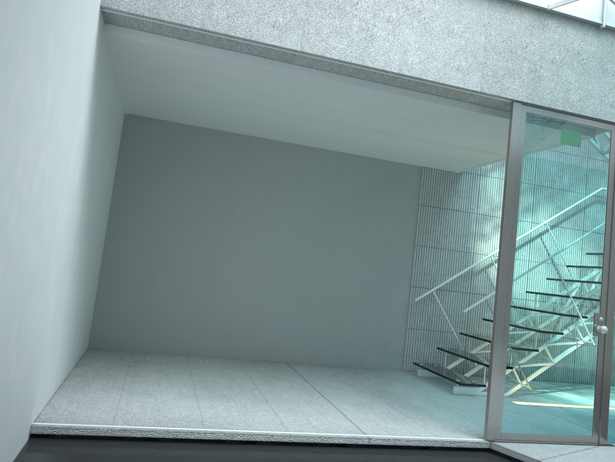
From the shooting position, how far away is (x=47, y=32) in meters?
1.77

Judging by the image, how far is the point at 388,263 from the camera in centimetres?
515

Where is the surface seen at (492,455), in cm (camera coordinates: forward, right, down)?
(303, 106, 138)

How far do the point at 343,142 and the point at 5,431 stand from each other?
3389 millimetres

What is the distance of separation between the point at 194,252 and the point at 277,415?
6.39ft

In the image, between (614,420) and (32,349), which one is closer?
(32,349)

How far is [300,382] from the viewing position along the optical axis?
408cm

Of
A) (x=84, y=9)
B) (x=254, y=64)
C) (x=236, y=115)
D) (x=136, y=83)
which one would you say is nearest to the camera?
(x=84, y=9)

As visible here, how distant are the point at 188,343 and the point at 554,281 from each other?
2.96m

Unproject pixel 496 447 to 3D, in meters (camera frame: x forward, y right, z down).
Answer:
(3.05, 1.09, 1.35)

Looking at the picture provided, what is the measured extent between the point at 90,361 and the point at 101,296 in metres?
0.67

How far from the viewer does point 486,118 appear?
3.57 metres

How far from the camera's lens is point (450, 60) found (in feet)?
10.4

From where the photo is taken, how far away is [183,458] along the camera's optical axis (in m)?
2.45

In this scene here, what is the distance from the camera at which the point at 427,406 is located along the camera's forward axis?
3788 mm

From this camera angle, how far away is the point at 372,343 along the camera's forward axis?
5.06 meters

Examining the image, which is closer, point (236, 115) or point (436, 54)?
point (436, 54)

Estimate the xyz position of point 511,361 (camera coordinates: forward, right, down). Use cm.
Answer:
(319, 123, 89)

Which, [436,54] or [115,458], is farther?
[436,54]

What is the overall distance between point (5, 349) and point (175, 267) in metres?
2.79

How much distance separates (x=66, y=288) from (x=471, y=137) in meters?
2.99

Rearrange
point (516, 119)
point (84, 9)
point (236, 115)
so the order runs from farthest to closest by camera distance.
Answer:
point (236, 115) → point (516, 119) → point (84, 9)

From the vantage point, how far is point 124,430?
2566 millimetres
